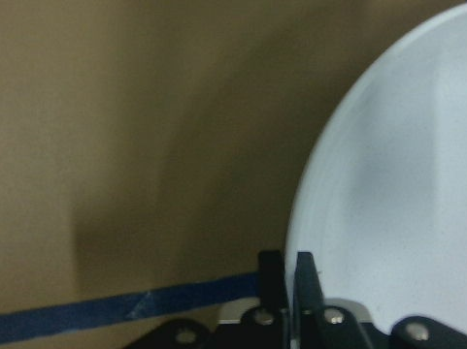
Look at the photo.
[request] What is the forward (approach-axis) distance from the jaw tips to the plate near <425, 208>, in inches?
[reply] 1.6 inches
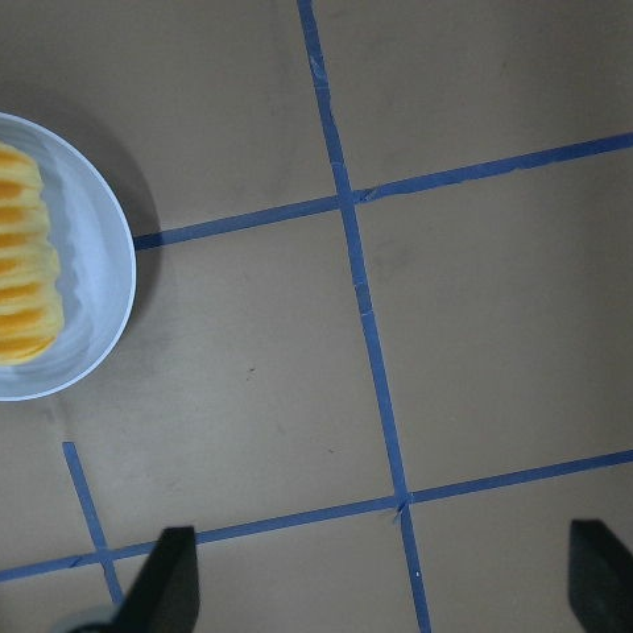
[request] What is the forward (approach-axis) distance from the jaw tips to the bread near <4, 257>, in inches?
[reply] 9.7 inches
